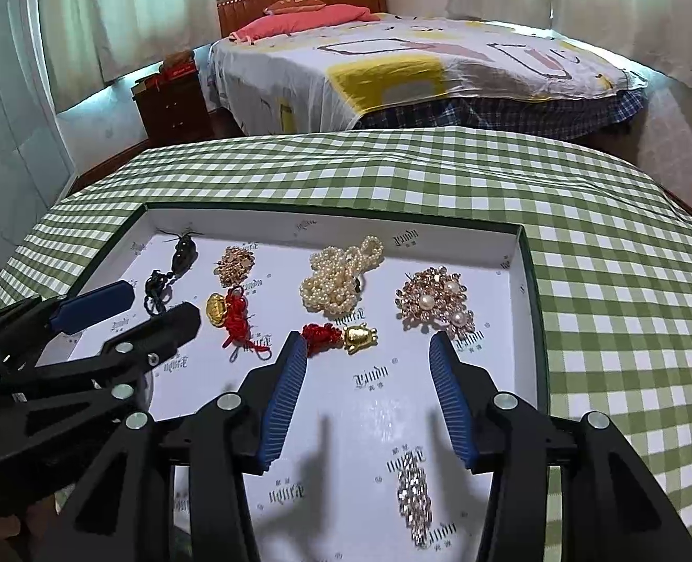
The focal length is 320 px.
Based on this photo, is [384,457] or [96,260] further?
[96,260]

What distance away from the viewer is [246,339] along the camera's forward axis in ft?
0.617

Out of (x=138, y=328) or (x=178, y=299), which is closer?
(x=138, y=328)

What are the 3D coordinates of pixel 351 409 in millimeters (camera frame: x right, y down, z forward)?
(2, 66, 156)

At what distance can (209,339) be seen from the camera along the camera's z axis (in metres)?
0.195

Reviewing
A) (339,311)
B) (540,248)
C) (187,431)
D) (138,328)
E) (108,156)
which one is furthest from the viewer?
(108,156)

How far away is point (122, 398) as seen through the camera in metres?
0.073

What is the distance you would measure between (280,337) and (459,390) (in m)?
0.129

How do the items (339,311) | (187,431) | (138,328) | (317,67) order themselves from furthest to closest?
(317,67) > (339,311) > (138,328) > (187,431)

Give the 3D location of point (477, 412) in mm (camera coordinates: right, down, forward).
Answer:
(33, 35, 74)

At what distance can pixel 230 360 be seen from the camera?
0.183 meters

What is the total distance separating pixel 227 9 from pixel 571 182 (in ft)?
7.996

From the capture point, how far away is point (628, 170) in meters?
0.305

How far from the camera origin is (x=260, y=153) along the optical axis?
0.382 m

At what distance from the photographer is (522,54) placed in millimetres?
644

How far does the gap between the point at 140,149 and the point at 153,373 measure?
248.9cm

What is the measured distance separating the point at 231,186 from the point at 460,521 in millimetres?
353

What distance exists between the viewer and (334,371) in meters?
0.172

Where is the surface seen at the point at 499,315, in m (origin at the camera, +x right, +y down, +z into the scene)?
(0.092, 0.022, 0.179)

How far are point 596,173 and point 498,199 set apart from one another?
8.22 inches

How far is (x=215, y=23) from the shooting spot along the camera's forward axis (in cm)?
153.6

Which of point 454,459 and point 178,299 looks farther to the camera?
point 178,299

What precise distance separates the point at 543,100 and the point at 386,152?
0.563 metres
